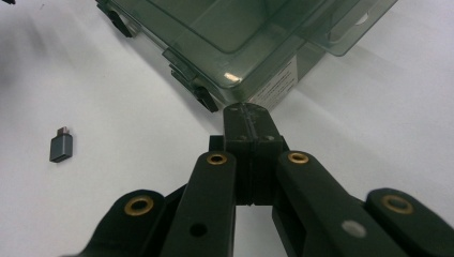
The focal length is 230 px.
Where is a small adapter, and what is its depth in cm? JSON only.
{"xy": [62, 141], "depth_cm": 16.9}
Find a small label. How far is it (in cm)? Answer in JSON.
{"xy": [270, 94], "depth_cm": 12.0}
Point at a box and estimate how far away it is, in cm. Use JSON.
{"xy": [243, 46], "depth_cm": 10.1}
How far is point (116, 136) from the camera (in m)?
0.16
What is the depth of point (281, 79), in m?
0.12
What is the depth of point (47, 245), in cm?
14.8
